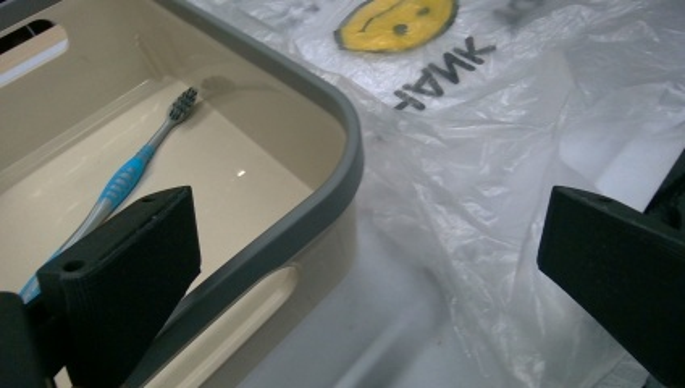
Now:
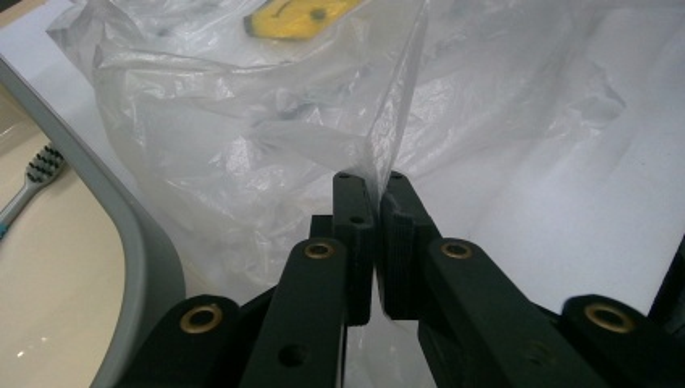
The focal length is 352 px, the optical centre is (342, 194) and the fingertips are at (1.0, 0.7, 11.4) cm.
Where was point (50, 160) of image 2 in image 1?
[186, 103]
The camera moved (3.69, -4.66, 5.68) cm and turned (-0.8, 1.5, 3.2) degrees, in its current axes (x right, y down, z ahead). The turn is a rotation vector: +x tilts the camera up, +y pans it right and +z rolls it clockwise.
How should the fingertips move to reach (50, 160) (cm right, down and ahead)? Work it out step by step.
Match in image 1: (186, 103)
Lens distortion: small
With the camera's turn undone = (186, 103) rotated by (0.8, -1.5, -3.2) degrees = (169, 106)
Shift in x = 169 - 50 = 119 px
Pixels from centre = 169 - 342 = -173 px
Depth = (focal length * move right - pixels from centre * move ahead) / shift = (352 * 3.69 - (-173) * 5.68) / 119 = (1298.88 - (-982.64)) / 119 = 2281.52 / 119 = 19.2 cm
Right of the camera: about -16.1 cm
Down from the camera: about -1.9 cm
From the fingertips = (right, down, depth) - fingertips = (-16.1, -1.9, 19.2) - (1.0, 0.7, 11.4) = (-17.1, -2.6, 7.8) cm
Would closing now pinch that exact spot? no
